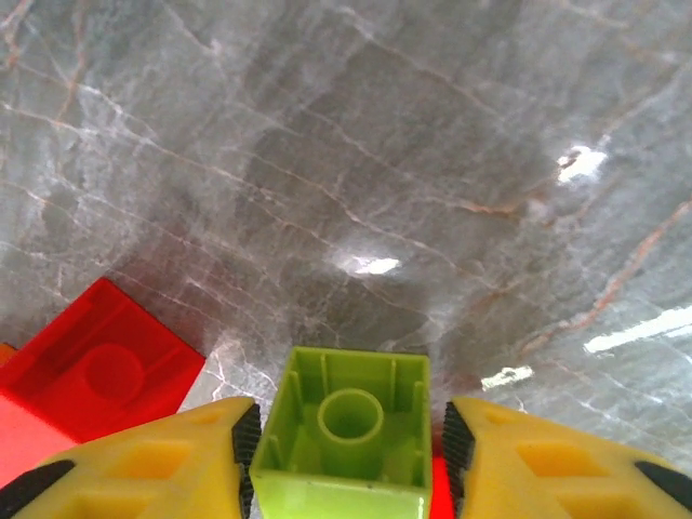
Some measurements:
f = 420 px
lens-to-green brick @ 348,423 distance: 9cm
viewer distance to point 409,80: 7cm
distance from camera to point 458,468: 8cm
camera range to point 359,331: 9cm
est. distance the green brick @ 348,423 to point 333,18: 8cm
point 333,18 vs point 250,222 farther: Point 250,222
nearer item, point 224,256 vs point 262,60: Point 262,60
